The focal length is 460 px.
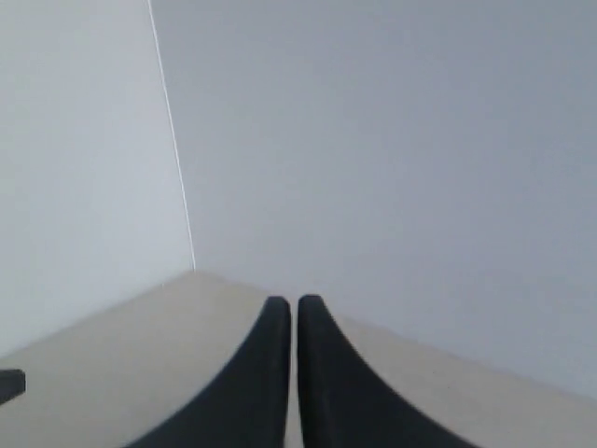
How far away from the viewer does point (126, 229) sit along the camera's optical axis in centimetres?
88.7

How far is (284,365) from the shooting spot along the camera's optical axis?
0.084 m

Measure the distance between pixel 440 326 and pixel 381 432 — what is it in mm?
719

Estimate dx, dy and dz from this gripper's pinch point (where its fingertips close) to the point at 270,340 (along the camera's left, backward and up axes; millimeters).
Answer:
(5, 28, 5)

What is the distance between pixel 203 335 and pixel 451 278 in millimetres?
426

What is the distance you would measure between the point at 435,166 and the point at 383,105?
113mm

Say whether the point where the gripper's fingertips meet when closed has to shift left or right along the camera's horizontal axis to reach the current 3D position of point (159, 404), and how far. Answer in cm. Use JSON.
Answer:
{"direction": "left", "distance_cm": 18.8}

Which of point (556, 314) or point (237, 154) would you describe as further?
point (237, 154)

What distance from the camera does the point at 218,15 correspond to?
77.8 centimetres

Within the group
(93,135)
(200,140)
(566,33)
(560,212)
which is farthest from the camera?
(200,140)

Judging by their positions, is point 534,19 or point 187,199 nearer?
point 534,19

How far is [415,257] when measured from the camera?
28.17 inches

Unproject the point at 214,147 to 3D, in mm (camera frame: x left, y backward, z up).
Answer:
(161, -890, 114)

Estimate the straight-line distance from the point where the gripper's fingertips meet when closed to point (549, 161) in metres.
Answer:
0.543

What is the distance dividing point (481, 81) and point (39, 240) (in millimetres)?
702

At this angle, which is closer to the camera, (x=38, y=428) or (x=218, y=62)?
(x=38, y=428)

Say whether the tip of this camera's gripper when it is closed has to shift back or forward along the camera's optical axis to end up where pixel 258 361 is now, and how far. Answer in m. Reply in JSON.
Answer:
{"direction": "back", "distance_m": 0.036}

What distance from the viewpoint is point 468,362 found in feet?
2.410

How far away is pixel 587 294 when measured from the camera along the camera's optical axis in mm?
592

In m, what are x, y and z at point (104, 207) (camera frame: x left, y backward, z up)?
(0.349, -0.840, -0.004)

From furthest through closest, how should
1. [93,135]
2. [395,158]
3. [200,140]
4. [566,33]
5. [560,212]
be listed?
[200,140] → [93,135] → [395,158] → [560,212] → [566,33]

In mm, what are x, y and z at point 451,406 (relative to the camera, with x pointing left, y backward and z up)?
(-215, -650, -281)

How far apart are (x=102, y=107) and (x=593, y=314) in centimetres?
80.8

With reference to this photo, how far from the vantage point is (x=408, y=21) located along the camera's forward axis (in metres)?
0.605

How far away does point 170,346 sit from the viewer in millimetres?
773

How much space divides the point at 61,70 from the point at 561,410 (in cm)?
88.7

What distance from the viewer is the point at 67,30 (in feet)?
2.407
